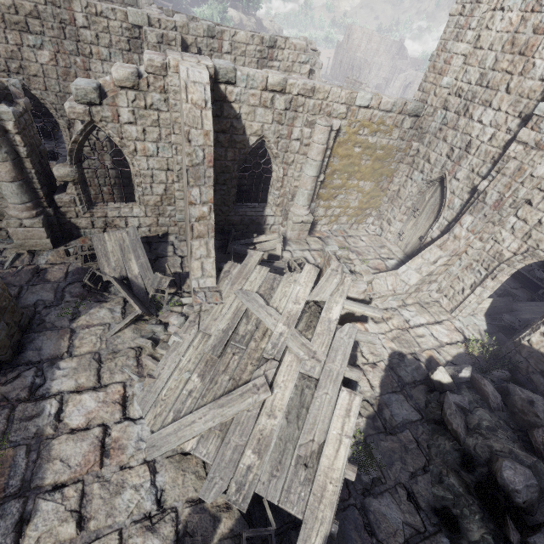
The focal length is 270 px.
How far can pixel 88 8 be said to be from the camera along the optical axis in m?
9.12

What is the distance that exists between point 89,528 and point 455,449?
8.12 m

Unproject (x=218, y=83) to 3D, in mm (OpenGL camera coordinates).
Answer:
(-1670, 5824, -8414)

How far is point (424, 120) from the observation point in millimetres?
11289

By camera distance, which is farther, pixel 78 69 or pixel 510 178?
pixel 78 69

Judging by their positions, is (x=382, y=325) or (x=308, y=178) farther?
(x=308, y=178)

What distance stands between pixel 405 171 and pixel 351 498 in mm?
12644

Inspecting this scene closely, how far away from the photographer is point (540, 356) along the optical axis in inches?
333

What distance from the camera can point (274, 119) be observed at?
9.62 metres

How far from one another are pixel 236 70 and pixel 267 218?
559cm

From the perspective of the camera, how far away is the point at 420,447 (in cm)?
698

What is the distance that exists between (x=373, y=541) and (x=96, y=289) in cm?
953

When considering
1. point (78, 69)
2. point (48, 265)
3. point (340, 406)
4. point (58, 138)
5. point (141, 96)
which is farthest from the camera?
point (58, 138)

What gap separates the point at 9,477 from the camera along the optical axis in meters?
5.21

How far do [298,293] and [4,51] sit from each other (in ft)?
41.8

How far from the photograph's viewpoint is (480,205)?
9188mm

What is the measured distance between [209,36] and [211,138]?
671 cm

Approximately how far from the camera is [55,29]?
30.3 feet

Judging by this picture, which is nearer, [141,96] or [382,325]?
[141,96]

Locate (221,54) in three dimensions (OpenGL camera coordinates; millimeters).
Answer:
(-2070, 8889, -11133)

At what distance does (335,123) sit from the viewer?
33.1ft

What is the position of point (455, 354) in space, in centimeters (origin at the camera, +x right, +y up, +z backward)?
(640, -287, -951)

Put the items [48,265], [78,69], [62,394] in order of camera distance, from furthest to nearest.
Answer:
[78,69] > [48,265] > [62,394]
